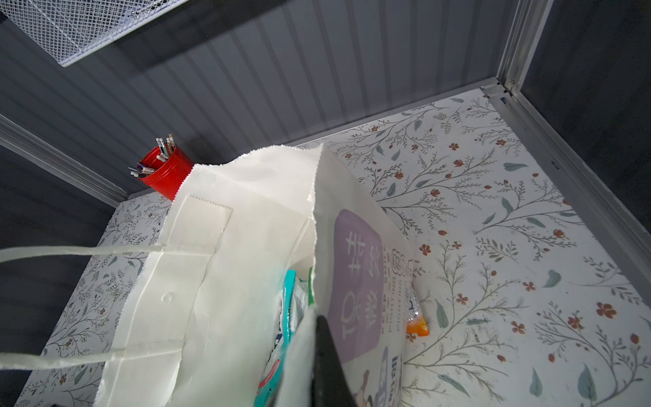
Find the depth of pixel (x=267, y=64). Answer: The photo places pixel (x=267, y=64) at a depth of 49.8 cm.
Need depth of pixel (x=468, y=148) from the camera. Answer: In camera coordinates, pixel (x=468, y=148) has a depth of 43.8 cm.
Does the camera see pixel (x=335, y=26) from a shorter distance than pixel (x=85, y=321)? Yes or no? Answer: yes
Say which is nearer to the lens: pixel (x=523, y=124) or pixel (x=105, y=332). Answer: Of pixel (x=523, y=124) and pixel (x=105, y=332), nearest the camera position is pixel (x=523, y=124).
